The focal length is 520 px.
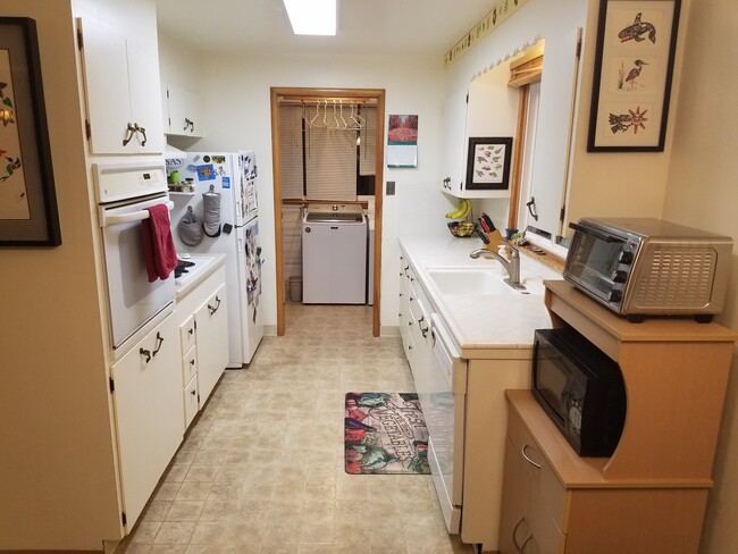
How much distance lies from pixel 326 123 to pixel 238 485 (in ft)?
13.5

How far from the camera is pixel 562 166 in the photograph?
5.98ft

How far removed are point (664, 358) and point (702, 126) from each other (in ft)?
2.43

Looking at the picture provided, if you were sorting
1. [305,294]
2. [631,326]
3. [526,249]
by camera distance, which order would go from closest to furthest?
1. [631,326]
2. [526,249]
3. [305,294]

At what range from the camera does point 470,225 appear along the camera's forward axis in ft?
13.3

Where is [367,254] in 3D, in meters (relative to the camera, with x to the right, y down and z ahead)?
(-0.02, -0.23, 5.39)

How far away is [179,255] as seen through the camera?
333cm

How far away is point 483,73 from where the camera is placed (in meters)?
3.00

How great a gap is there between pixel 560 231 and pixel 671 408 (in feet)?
2.39

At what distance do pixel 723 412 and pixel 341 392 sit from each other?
2389 mm

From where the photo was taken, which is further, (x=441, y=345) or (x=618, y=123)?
(x=441, y=345)

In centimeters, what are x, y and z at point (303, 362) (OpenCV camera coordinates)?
(-50, 66, 397)

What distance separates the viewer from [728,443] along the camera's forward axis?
142cm

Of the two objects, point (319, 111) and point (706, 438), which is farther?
point (319, 111)

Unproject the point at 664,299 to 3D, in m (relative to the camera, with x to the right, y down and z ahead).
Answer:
(0.75, 0.06, 1.32)

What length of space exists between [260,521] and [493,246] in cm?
203

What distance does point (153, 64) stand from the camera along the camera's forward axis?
224cm

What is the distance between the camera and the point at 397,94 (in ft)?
13.4

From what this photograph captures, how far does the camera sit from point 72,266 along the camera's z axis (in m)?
1.73

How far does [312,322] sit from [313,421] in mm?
1851

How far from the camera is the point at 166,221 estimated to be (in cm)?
217

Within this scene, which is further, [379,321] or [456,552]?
[379,321]

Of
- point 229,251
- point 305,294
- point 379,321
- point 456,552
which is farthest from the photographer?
point 305,294
